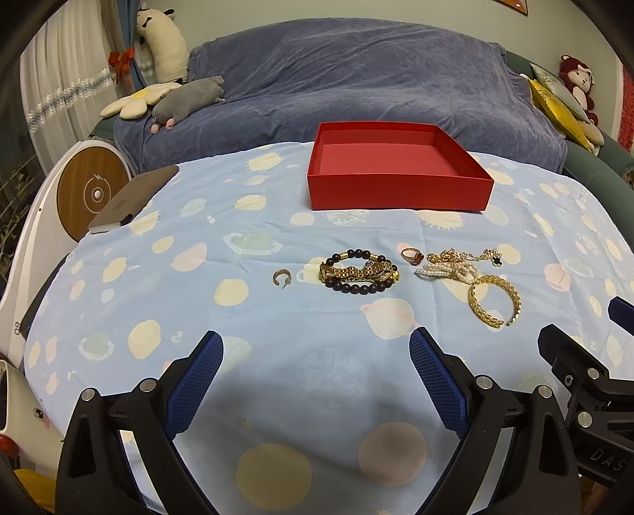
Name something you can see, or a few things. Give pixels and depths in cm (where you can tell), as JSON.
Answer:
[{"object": "small hoop earring", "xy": [282, 276]}, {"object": "gold chain band", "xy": [359, 271]}, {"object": "empty red box", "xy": [396, 194], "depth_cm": 27.4}, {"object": "brown flat case", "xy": [133, 198], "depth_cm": 37.6}, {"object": "red-stone ring", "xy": [412, 254]}, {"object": "blue spotted tablecloth", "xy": [198, 317], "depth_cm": 20.6}]

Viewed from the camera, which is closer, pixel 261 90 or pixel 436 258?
pixel 436 258

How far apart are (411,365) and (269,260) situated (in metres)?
0.17

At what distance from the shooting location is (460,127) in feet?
2.36

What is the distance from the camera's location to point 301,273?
23.4cm

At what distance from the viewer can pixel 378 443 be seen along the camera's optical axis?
0.13 meters

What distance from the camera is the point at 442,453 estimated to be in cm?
11.4

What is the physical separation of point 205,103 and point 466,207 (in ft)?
4.21

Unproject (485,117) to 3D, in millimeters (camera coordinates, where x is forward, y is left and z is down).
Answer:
(693, -681, -607)

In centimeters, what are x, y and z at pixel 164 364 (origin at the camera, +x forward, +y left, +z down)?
(17.3, 13.6, 8.7)

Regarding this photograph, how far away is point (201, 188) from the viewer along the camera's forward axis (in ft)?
1.24

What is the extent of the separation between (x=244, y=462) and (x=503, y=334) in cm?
22.9

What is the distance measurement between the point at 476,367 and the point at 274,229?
0.820ft

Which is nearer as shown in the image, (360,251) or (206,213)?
(360,251)

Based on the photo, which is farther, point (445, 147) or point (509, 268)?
point (445, 147)

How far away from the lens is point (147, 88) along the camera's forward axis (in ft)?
2.81

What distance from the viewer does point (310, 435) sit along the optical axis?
135 mm

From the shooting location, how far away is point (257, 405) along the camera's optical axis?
0.498ft
